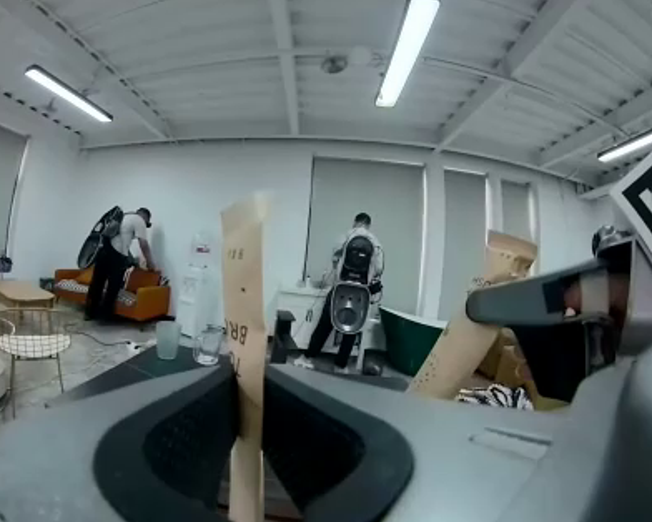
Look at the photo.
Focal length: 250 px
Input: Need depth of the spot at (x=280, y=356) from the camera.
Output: 69.1 cm
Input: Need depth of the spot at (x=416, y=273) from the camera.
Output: 352.6 cm
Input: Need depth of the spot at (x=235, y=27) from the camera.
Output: 147.0 cm
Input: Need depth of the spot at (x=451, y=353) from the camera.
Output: 19.9 cm
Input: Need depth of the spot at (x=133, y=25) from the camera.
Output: 115.0 cm
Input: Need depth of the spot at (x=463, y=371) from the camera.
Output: 19.1 cm
